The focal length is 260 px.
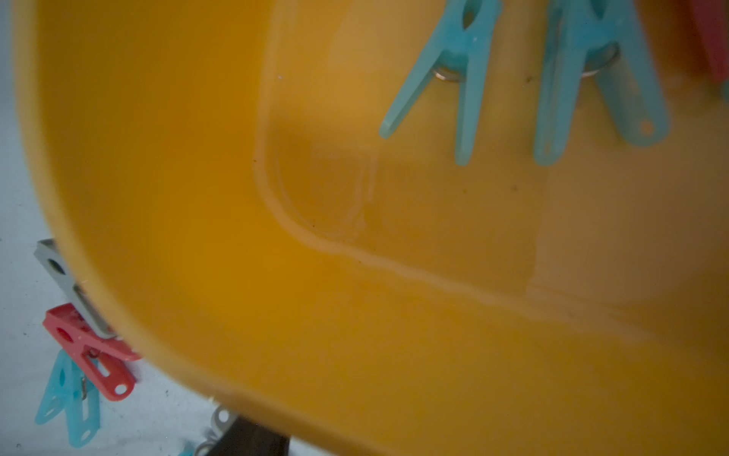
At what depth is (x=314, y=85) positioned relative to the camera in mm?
99

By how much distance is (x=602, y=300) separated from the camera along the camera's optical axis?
0.301 ft

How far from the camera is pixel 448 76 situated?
90 millimetres

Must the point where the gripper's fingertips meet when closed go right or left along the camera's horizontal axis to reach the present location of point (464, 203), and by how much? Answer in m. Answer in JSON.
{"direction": "right", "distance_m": 0.040}

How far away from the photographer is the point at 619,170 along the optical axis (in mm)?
85

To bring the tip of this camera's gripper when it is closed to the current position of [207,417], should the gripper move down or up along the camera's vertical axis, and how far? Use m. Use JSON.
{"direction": "down", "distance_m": 0.042}

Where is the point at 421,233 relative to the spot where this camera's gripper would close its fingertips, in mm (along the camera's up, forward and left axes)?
(49, 4, -24)

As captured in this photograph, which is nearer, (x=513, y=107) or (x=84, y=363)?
(x=513, y=107)

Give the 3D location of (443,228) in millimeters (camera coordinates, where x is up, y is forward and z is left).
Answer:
(0, 98, -33)

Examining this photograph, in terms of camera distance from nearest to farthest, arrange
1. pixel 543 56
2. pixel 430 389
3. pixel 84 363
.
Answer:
pixel 430 389 → pixel 543 56 → pixel 84 363

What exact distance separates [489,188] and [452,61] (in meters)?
0.043

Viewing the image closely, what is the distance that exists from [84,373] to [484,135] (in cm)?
22.7

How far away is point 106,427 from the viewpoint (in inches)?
5.87

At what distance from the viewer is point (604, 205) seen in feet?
0.287

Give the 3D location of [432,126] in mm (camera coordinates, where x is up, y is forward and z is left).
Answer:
(35, 94, -28)

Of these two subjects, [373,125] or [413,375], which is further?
[373,125]

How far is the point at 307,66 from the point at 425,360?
10.3 centimetres

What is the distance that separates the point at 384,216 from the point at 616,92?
3.20 inches

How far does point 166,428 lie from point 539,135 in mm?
220

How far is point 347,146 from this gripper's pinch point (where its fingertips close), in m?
0.081

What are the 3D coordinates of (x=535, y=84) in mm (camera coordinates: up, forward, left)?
(45, 86, -60)

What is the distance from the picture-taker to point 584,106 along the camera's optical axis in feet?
0.276

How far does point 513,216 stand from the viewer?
93 mm

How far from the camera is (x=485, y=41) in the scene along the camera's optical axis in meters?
0.082

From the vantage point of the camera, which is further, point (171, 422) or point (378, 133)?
point (171, 422)

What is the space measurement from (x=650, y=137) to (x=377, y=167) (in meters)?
0.087

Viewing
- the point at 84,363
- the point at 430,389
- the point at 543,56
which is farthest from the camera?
the point at 84,363
